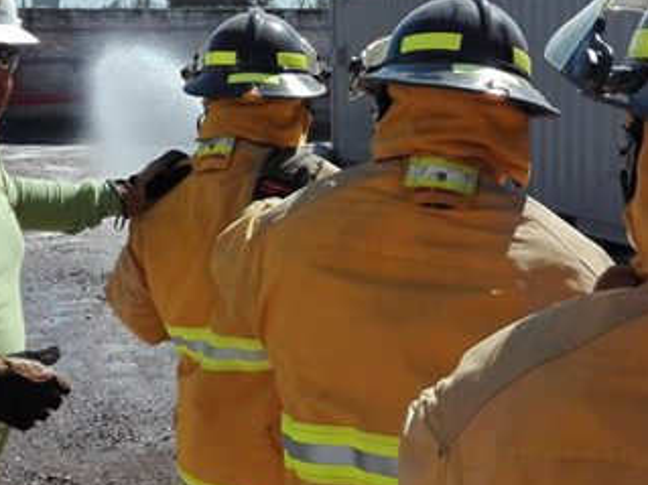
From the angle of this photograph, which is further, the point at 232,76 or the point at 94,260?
the point at 94,260

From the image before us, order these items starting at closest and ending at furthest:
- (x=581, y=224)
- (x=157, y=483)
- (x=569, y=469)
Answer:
(x=569, y=469) → (x=157, y=483) → (x=581, y=224)

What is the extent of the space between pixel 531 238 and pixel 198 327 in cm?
123

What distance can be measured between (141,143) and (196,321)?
21.2 m

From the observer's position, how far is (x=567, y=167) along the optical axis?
10154 millimetres

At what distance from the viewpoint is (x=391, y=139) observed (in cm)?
211

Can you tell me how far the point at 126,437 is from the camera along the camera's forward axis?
5667mm

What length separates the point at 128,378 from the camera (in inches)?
261

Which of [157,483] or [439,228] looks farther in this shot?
[157,483]

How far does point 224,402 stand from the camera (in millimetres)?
2797

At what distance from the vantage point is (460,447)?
3.86 ft

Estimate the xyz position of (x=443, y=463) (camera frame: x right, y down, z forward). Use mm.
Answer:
(130, 240, 1193)

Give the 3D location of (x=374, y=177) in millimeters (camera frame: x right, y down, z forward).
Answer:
(95, -122, 2051)

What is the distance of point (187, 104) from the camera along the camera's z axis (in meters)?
26.3

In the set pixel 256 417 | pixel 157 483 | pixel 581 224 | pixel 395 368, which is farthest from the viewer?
pixel 581 224

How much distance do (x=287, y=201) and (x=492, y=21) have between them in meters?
0.56

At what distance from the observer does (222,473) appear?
2796 millimetres

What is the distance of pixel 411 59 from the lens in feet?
7.16

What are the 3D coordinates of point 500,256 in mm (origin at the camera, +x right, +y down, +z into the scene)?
(311, 25, 1924)

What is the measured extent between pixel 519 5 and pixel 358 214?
31.1ft

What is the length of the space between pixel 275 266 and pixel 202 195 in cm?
103

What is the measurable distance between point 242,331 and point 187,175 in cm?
70

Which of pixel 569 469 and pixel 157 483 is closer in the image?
pixel 569 469
